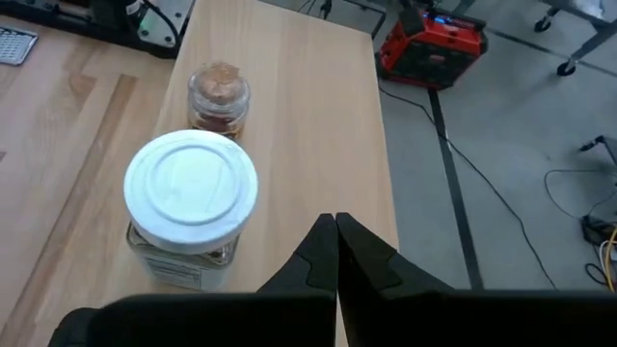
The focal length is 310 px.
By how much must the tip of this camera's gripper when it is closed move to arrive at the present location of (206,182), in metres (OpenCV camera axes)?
(-0.047, -0.015, 0.005)

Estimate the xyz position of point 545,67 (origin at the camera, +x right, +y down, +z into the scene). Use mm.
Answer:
(2099, -934, 2730)

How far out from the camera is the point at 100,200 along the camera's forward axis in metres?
0.334

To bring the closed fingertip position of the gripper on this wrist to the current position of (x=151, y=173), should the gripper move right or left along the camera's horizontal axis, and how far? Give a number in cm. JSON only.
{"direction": "left", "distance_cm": 6.3}

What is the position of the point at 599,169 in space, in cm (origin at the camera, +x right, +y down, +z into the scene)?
(208.1, -3.6, 220.9)

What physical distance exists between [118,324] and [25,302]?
344 millimetres

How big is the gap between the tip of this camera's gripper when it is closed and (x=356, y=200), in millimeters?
150

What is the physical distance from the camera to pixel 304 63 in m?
0.317

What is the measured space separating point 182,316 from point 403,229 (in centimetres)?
151.6

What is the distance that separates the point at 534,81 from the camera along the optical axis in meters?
2.548

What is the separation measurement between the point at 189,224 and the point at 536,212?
219.3cm

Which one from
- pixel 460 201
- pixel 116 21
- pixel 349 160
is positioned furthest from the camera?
pixel 460 201

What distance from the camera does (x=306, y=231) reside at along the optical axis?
0.755 ft

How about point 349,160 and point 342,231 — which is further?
point 349,160

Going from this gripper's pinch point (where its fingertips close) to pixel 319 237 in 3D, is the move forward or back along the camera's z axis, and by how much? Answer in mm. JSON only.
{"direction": "back", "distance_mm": 25}

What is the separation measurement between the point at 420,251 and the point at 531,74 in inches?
84.31

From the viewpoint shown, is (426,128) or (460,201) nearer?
(460,201)

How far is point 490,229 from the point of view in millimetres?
1625

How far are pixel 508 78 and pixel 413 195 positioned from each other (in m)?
1.609

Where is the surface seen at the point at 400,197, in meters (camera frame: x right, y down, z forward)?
(0.463, 0.113, 1.545)

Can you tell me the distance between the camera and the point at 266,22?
32.9cm

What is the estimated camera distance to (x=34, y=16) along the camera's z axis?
0.404 meters

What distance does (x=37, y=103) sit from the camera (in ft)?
1.188

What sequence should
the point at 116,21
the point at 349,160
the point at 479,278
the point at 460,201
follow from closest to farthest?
the point at 349,160 → the point at 116,21 → the point at 479,278 → the point at 460,201

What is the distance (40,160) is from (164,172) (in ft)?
1.076

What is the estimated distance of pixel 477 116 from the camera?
6.816ft

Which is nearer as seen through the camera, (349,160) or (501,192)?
(349,160)
